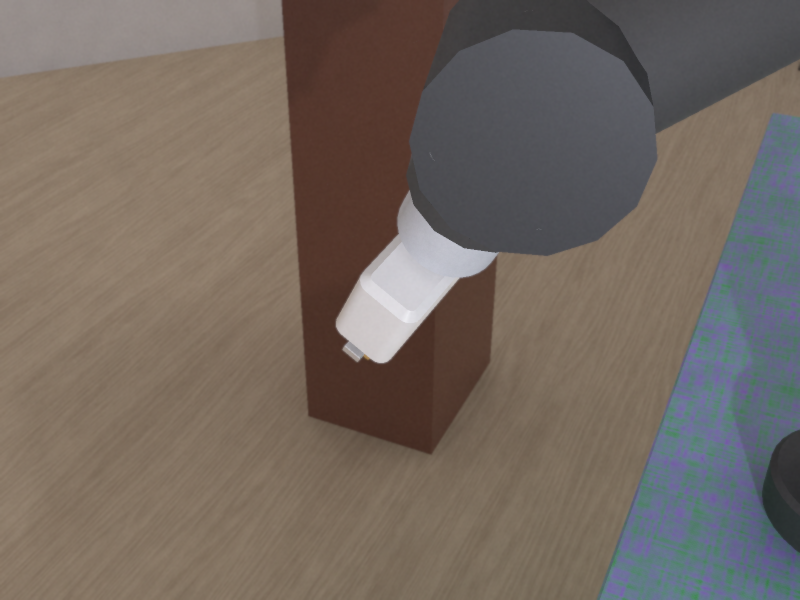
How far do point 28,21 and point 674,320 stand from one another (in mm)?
2431

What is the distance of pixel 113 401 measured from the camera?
6.217 feet

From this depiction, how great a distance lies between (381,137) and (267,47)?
2328 mm

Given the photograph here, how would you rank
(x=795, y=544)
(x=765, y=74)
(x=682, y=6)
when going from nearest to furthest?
(x=682, y=6), (x=765, y=74), (x=795, y=544)

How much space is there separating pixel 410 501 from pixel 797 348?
959 mm

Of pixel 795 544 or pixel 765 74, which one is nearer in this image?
pixel 765 74

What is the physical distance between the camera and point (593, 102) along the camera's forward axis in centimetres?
35.3

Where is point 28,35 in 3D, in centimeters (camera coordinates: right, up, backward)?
(-128.1, 91.2, -333.3)

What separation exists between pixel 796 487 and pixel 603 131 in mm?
379

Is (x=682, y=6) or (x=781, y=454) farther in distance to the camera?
(x=781, y=454)

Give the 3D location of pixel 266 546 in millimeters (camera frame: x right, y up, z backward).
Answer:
(-219, -404, -1586)

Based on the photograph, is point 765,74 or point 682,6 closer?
point 682,6

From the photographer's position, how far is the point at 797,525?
622mm

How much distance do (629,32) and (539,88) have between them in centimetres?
5.2

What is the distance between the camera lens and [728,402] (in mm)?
760

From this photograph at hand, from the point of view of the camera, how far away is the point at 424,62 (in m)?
1.369

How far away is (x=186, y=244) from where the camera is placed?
2.405 metres

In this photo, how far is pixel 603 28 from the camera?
363 mm

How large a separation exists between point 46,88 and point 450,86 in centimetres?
322.9

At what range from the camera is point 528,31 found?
342 millimetres

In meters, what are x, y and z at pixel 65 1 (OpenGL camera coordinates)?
(-1.152, 1.028, -3.331)

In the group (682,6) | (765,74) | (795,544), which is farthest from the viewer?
(795,544)

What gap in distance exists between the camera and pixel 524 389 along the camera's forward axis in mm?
1929
